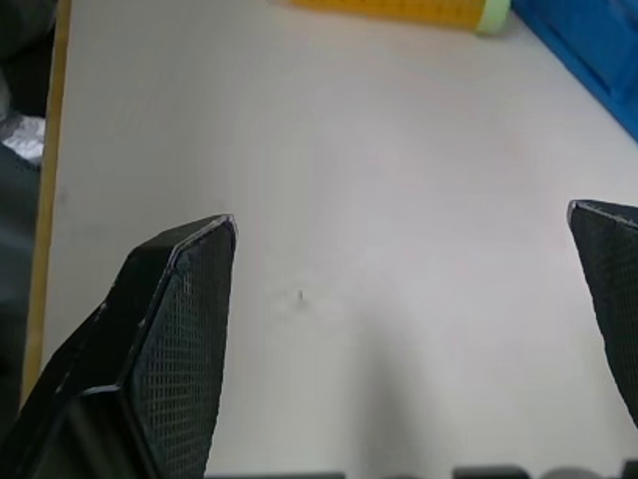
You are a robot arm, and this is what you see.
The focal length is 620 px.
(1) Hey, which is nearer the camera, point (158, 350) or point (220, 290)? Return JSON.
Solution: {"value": "point (158, 350)"}
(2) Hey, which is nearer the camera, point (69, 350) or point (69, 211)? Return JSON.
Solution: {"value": "point (69, 350)"}
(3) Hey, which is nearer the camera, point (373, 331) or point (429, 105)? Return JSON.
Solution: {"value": "point (373, 331)"}
